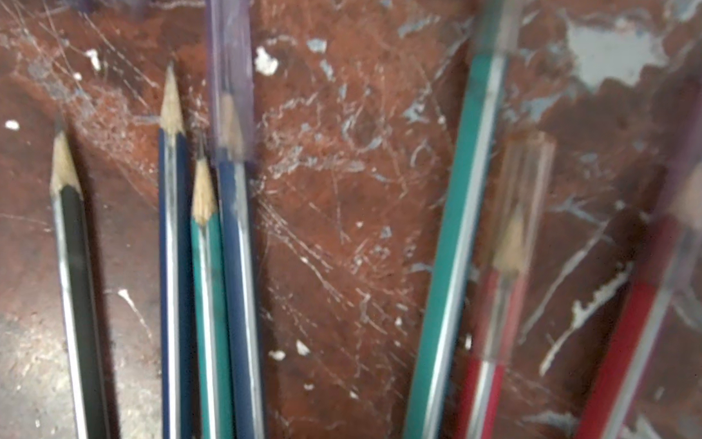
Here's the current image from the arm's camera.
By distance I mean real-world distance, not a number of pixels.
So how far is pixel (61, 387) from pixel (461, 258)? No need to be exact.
10 cm
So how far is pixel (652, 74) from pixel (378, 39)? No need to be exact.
6 cm
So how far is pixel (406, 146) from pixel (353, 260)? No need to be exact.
3 cm
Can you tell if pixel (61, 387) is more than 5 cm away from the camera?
yes
